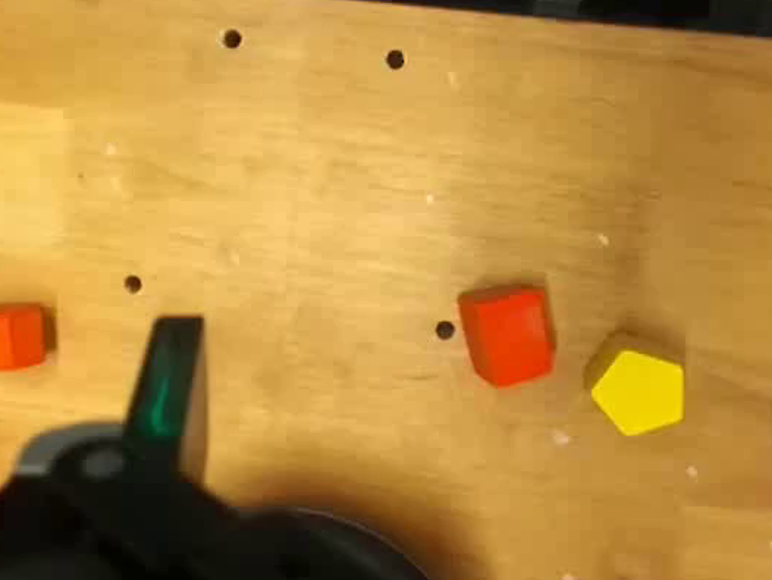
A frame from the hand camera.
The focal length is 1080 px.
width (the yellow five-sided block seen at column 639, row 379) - 40 millimeters
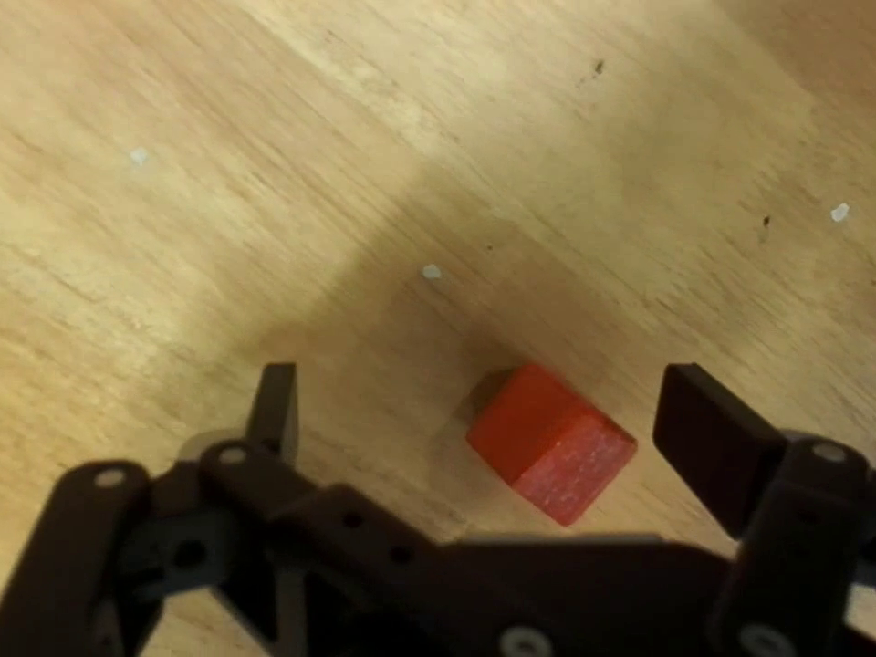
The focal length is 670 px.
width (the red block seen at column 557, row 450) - 34 millimeters
